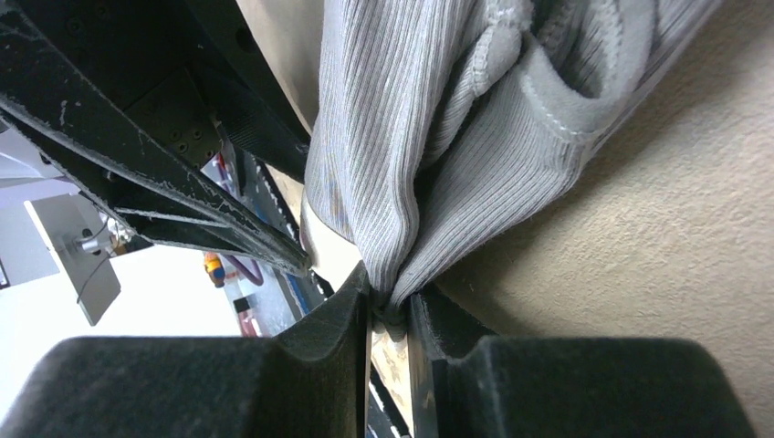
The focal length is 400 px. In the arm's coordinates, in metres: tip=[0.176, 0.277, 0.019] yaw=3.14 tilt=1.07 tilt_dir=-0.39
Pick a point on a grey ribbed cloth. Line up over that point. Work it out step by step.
Grey ribbed cloth: at (479, 90)
Where the gripper would land: (413, 257)
Offset right in the picture ≈ 0.043 m
Offset up in the picture ≈ 0.073 m
Picture right, in the arm's axes = (cos(yaw), sin(yaw)) = (cos(3.14), sin(3.14)) = (-1.000, 0.002)
Picture up, in the arm's axes = (-sin(yaw), cos(yaw)) = (-0.002, -1.000)
Move = offset right × picture right + offset up × picture up = 0.043 × (-1.000, 0.002) + 0.073 × (-0.002, -1.000) = (-0.043, -0.073) m
Target = tip + move = (0.176, 0.277) + (-0.043, -0.073) = (0.133, 0.204) m
Distance to move = √((-0.043)² + (-0.073)²) = 0.085 m
Lined up to begin with (within 0.02 m)? 0.085 ≥ 0.02, so no
